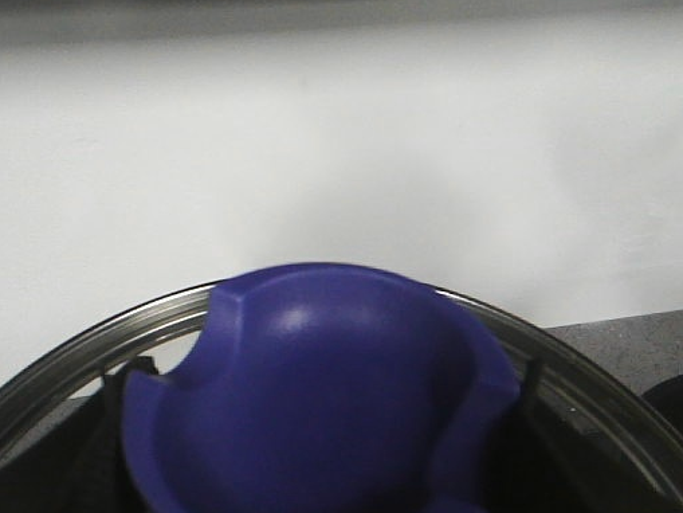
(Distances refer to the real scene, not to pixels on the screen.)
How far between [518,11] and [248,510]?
0.367 metres

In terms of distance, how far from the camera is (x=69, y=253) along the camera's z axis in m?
0.415

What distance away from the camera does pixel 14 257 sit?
16.05 inches

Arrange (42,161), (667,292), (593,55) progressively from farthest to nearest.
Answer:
(667,292), (593,55), (42,161)

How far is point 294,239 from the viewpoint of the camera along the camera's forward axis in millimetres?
451

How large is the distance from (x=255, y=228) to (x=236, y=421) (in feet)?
1.114

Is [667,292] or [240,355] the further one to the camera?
[667,292]

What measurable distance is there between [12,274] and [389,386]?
37.2cm

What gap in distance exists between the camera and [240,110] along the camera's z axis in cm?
38.5

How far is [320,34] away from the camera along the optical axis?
1.214 feet

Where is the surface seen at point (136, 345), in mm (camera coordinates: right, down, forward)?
(-56, 24, 181)

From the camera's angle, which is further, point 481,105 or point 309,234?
point 309,234

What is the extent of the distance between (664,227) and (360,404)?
0.481 metres

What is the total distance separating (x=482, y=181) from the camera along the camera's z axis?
45.7cm

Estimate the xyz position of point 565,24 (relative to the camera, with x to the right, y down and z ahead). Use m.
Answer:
(0.136, -0.141, 0.403)

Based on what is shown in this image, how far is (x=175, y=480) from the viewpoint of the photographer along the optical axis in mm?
89

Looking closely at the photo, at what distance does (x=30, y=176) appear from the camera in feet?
1.245

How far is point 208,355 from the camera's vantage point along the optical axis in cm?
11.0

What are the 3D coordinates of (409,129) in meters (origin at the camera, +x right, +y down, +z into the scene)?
(0.044, -0.081, 0.420)

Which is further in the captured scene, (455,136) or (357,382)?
(455,136)

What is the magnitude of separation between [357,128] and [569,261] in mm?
216

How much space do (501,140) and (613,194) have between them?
10.9cm

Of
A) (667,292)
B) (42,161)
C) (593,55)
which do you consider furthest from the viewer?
(667,292)
